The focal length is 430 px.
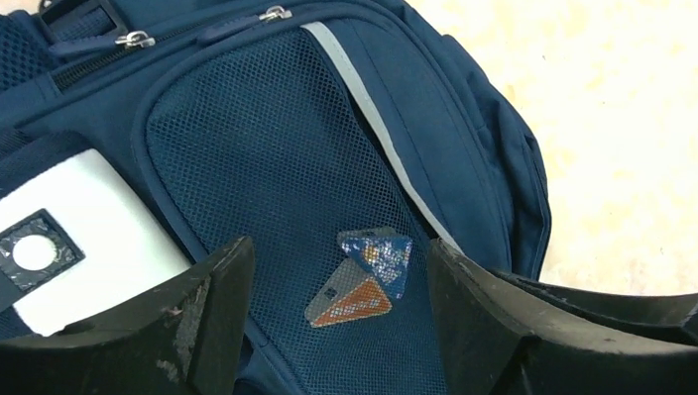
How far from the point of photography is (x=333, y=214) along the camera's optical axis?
0.21 m

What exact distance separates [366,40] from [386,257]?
0.12 m

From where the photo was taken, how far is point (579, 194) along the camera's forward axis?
1.349 ft

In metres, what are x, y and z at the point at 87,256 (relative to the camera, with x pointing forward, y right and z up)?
(0.176, -0.110, -0.025)

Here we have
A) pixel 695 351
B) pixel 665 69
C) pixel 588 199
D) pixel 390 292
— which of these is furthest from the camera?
pixel 665 69

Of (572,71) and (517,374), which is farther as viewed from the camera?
(572,71)

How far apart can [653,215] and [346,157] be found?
392 millimetres

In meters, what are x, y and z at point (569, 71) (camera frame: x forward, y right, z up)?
(0.415, 0.212, 0.121)

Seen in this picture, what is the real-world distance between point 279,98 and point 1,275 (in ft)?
0.45

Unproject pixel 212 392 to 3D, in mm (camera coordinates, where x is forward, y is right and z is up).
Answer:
(104, -34, -48)

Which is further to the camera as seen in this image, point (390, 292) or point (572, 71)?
point (572, 71)

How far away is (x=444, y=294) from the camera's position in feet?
0.41

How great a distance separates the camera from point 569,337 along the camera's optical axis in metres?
0.07

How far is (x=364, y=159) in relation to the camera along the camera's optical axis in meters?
0.22

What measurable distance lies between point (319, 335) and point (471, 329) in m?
0.12

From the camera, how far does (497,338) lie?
8.3 cm

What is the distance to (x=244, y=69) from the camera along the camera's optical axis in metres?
0.20

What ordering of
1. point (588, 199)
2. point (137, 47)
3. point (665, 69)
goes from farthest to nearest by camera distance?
1. point (665, 69)
2. point (588, 199)
3. point (137, 47)

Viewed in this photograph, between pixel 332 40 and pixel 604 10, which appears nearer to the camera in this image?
pixel 332 40

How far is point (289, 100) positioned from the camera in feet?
0.68

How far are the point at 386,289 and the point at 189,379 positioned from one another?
0.489 ft

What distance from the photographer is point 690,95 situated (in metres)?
0.48

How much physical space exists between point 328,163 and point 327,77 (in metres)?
0.04
